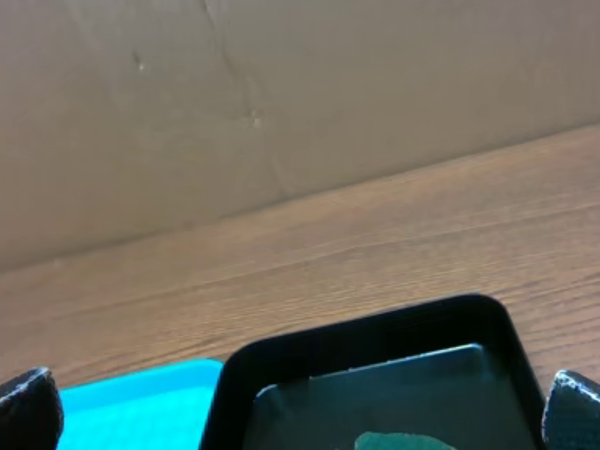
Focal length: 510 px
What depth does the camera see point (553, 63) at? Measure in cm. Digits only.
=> 53.7
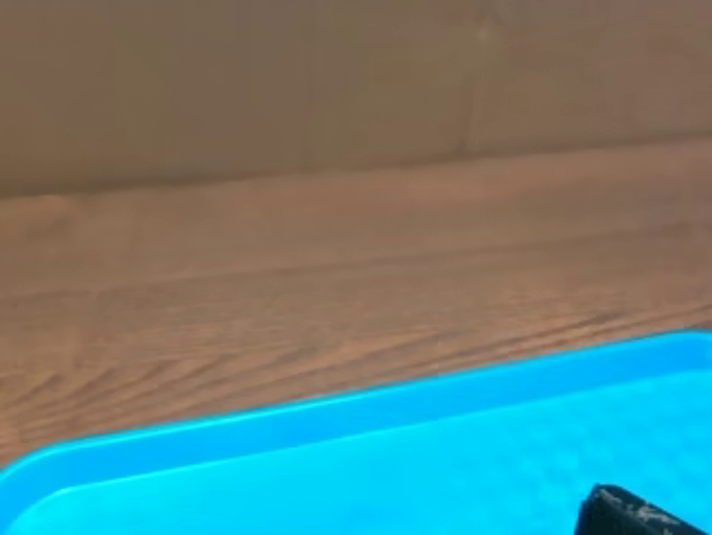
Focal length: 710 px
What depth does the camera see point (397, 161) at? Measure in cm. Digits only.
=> 65.7
